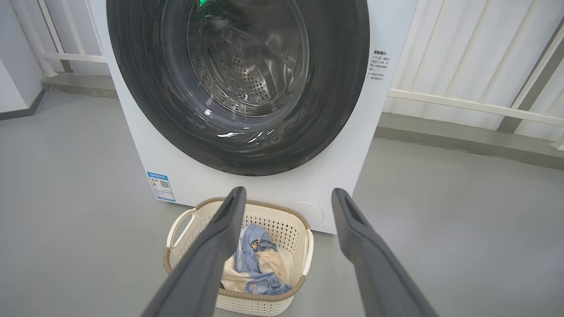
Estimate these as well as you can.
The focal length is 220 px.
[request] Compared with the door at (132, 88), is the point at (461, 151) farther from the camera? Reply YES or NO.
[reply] YES
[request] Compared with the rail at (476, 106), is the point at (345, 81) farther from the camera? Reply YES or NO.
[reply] NO
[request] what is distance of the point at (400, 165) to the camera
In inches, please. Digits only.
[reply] 40.3
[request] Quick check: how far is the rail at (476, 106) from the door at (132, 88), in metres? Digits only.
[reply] 1.574
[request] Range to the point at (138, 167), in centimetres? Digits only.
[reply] 86.0
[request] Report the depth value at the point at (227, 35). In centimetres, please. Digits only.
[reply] 42.4
